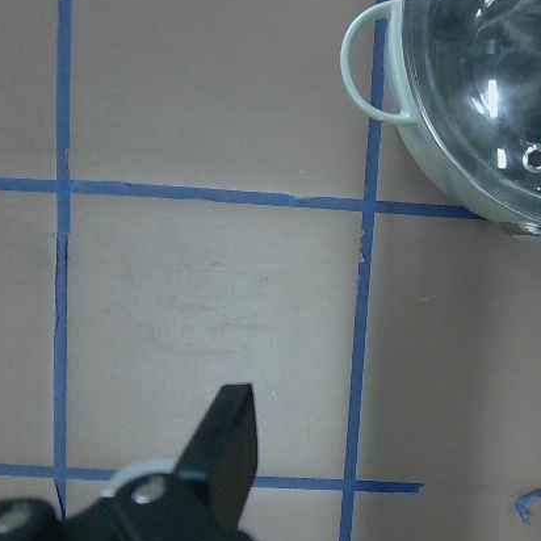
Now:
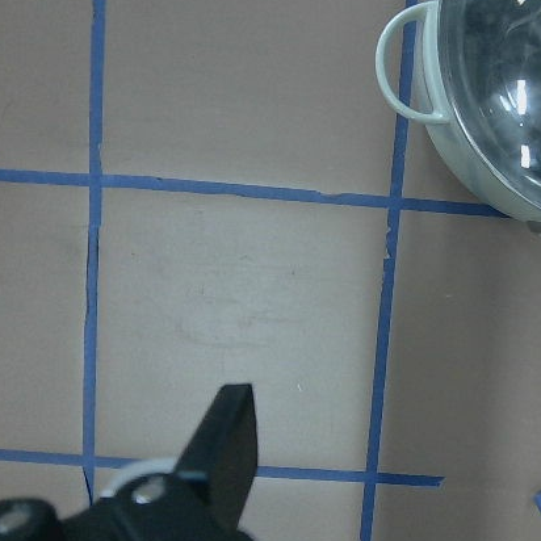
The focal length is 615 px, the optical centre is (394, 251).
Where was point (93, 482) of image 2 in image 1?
[66, 494]
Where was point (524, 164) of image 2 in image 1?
[497, 165]
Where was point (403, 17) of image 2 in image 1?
[368, 16]
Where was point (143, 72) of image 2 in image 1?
[111, 76]
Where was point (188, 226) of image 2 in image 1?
[158, 232]
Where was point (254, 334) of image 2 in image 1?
[227, 341]
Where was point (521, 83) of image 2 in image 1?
[493, 83]
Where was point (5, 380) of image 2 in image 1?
out of view
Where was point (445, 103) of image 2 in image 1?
[411, 102]
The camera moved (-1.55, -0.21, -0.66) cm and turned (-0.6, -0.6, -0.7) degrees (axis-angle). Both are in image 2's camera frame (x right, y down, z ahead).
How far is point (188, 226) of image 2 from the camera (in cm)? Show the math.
Match in image 1: (158, 232)
Lens distortion: small
With the camera's turn undone = (158, 232) rotated by (0.6, 0.6, 0.7) degrees = (166, 223)
Parallax in x = 166 - 188 = -22 px
Pixels from centre = 166 - 394 = -228 px
Depth = (focal length * move right - pixels from centre * move ahead) / parallax = (615 * (-1.55) - (-228) * (-0.66)) / (-22) = (-953.25 - 150.48) / (-22) = -1103.73 / (-22) = 50.2 cm
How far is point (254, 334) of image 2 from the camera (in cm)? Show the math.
Match in image 1: (227, 341)
Lens distortion: small
With the camera's turn undone = (227, 341) rotated by (0.6, 0.6, 0.7) degrees = (233, 332)
Parallax in x = 233 - 254 = -21 px
Pixels from centre = 233 - 394 = -161 px
Depth = (focal length * move right - pixels from centre * move ahead) / parallax = (615 * (-1.55) - (-161) * (-0.66)) / (-21) = (-953.25 - 106.26) / (-21) = -1059.51 / (-21) = 50.5 cm
